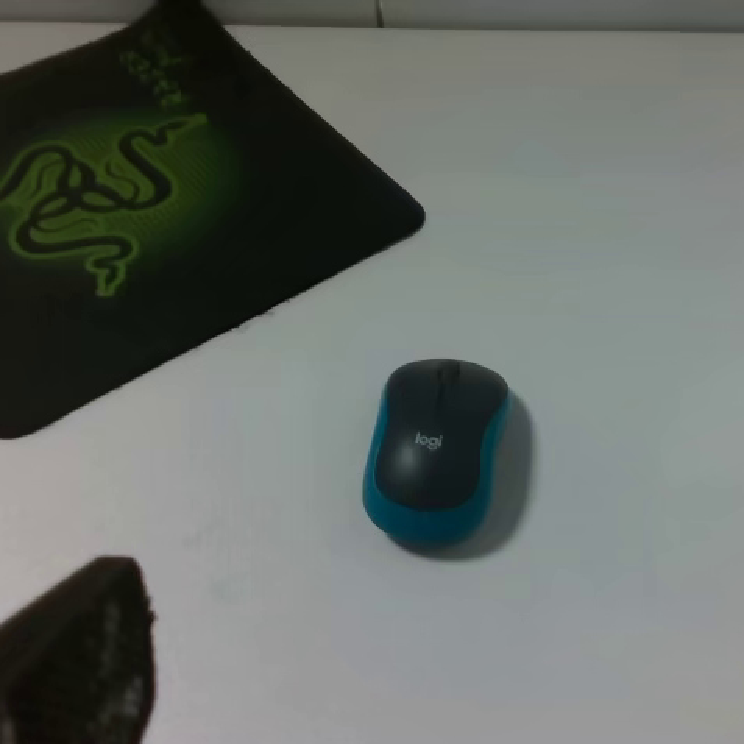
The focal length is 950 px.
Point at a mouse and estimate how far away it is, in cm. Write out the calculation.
Location: (443, 406)
Endpoints: (371, 438), (493, 464)
Span in pixels = sqrt((493 - 371)^2 + (464 - 438)^2) = 125 px
True span: about 5.2 cm
Distance = focal length * true span / span in pixels = 950 * 5.2 / 125 = 39.5 cm
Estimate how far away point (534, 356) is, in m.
0.471
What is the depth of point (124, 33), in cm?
64.0
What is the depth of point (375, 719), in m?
0.358
